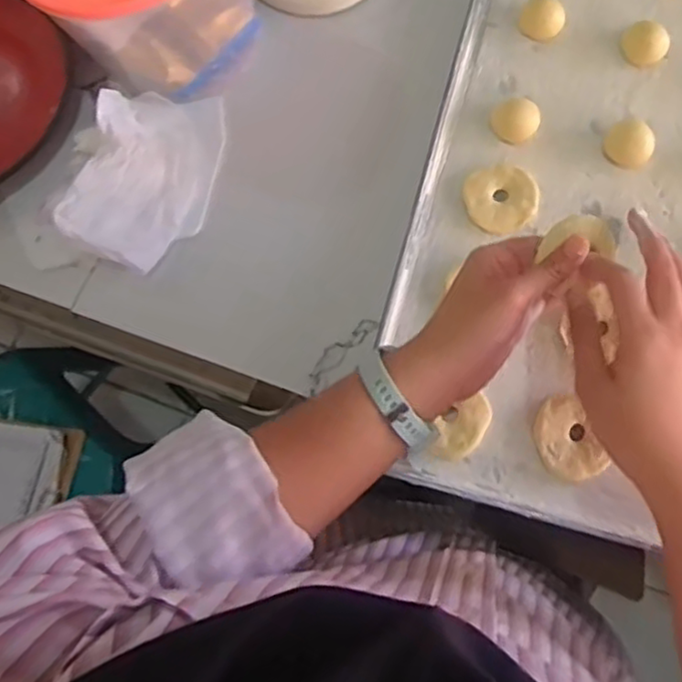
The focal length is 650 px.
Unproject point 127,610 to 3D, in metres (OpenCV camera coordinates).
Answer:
(-0.070, 0.088, 0.273)

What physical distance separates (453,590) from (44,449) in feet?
2.301

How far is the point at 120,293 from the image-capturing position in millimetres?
559

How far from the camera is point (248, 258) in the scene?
560 mm

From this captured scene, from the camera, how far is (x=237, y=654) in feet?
0.798

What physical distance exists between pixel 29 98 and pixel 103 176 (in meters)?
0.140

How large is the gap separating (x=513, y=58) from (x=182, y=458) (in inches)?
15.98

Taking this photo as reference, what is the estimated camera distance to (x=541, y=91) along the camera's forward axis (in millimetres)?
516

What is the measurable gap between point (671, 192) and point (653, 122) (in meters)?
0.064

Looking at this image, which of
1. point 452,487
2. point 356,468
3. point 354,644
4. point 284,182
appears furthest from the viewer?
point 284,182

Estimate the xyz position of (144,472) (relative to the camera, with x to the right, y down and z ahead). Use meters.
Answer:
(-0.097, 0.061, 0.391)

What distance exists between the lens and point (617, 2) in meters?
0.510

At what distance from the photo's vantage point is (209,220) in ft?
1.840

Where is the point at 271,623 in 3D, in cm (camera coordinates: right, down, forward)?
(-1.9, 8.9, 25.3)

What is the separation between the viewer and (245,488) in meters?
0.376

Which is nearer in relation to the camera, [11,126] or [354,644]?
[354,644]

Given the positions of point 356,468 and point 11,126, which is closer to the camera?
point 356,468

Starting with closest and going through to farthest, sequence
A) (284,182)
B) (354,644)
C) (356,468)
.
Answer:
(354,644), (356,468), (284,182)

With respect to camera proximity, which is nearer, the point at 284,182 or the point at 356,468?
the point at 356,468

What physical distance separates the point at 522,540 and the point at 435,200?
0.541m

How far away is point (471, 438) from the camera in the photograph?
0.487 metres

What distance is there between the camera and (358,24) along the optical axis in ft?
1.795

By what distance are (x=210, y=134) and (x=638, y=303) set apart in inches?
15.22
